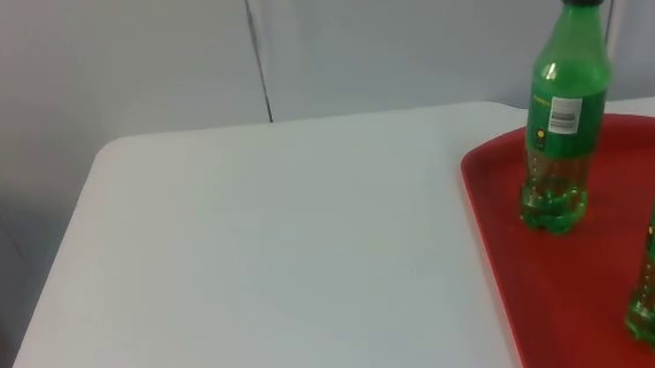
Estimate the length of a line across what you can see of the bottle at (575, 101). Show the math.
Actual size: about 5.7 cm
Opposite edges: (532, 94), (603, 107)
Size in pixels = sqrt((603 - 532)^2 + (107 - 94)^2) = 72 px
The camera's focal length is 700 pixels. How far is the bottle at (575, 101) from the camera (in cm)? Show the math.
Depth = focal length * actual size / size in pixels = 700 * 5.7 / 72 = 55.4 cm
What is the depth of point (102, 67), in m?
0.807
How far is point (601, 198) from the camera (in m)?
0.698
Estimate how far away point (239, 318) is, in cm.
63.2
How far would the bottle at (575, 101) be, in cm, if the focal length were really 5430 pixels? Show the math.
Depth = focal length * actual size / size in pixels = 5430 * 5.7 / 72 = 429.9 cm
